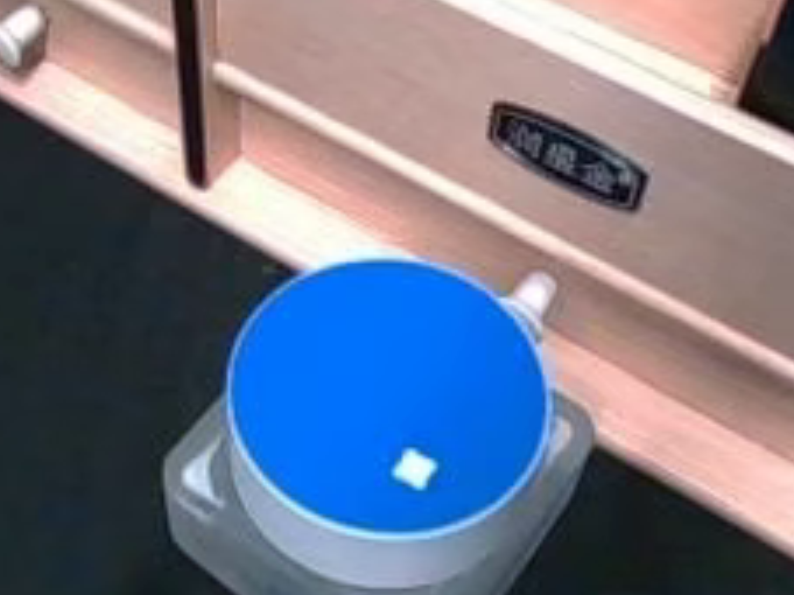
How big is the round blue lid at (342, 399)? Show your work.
Physical size ≈ 5.3 cm
Endpoints: (229, 399), (550, 399)
Apparent size = 550 − 229 = 321 px
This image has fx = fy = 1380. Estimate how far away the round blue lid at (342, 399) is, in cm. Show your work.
Depth = focal length × physical size / apparent size = 1380 × 5.3 / 321 = 22.8 cm
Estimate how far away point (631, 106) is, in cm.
22.4
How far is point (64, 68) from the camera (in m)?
0.34
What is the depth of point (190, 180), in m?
0.32
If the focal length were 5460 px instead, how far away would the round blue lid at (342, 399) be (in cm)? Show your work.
Depth = focal length × physical size / apparent size = 5460 × 5.3 / 321 = 90.1 cm
